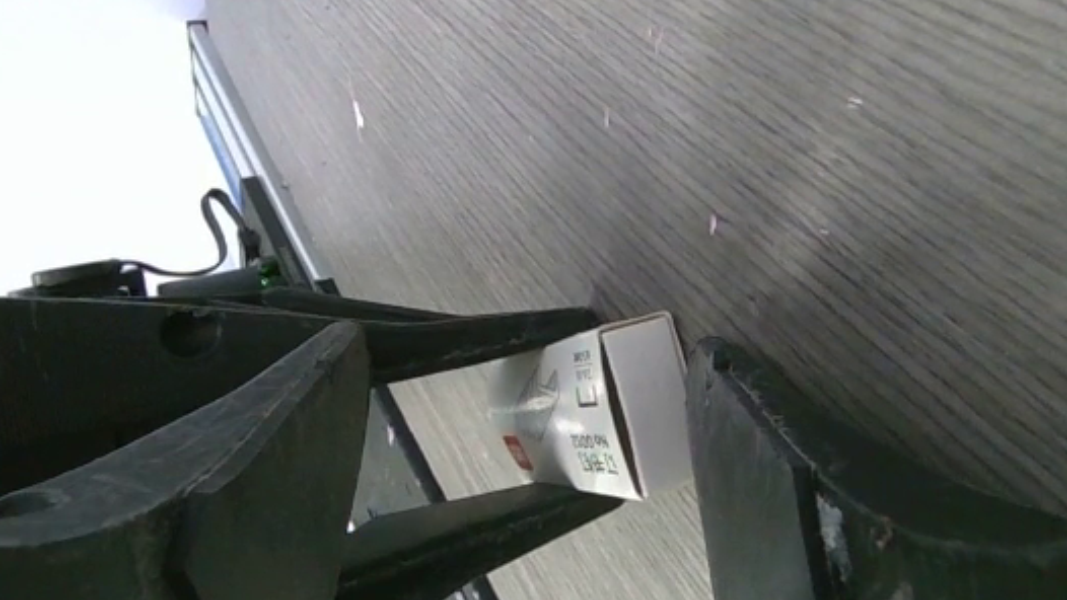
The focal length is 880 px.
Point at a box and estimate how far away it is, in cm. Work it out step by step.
Position in the image: (589, 408)
Edge pixels: (575, 337), (615, 496)
Apparent size = sqrt((615 - 575)^2 + (496 - 337)^2) = 164 px
Physical size: about 2.9 cm
Depth = focal length * physical size / apparent size = 880 * 2.9 / 164 = 15.6 cm
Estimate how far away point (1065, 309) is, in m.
0.093
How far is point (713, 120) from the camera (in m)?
0.140
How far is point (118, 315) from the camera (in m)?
0.133
